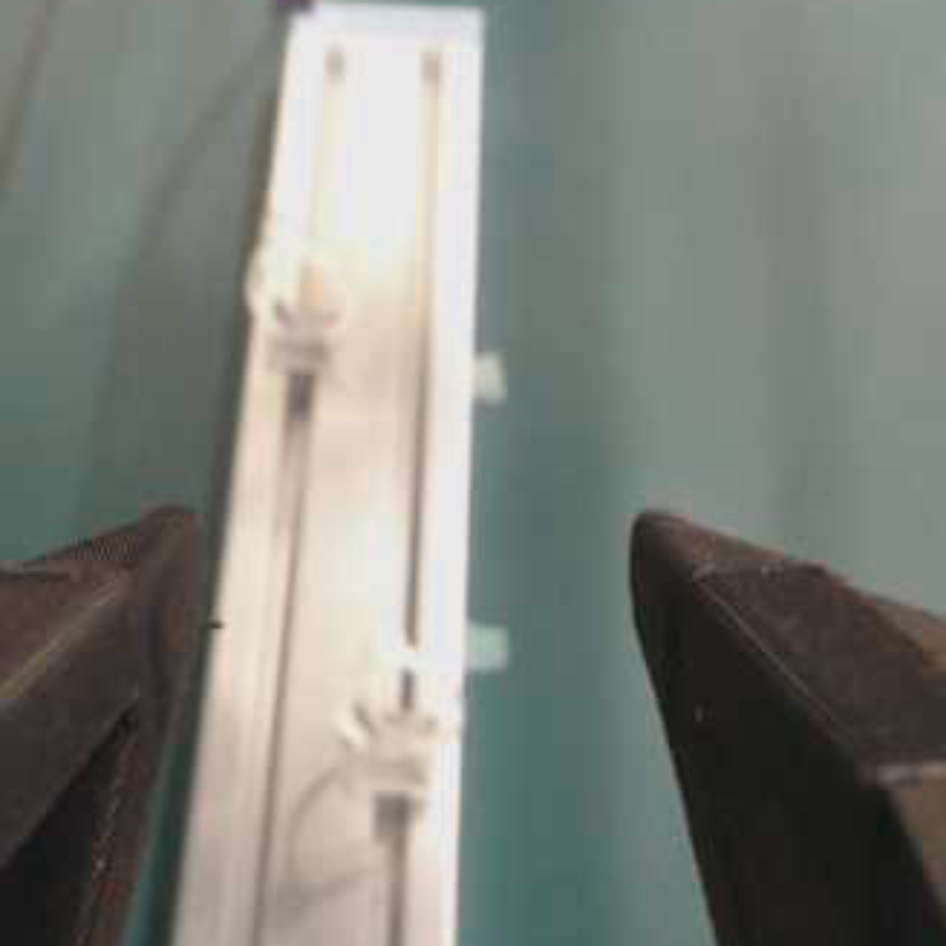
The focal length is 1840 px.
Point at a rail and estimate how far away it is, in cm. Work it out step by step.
Position in the image: (321, 731)
Opposite edges: (223, 540), (468, 550)
Size in the image = √((468 - 223)² + (550 - 540)²) = 245 px
Actual size ≈ 6.2 cm
Depth = focal length · actual size / size in the image = 1840 · 6.2 / 245 = 46.6 cm
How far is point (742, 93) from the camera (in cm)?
61.1
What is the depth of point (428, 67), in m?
0.584
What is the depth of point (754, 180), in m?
0.586
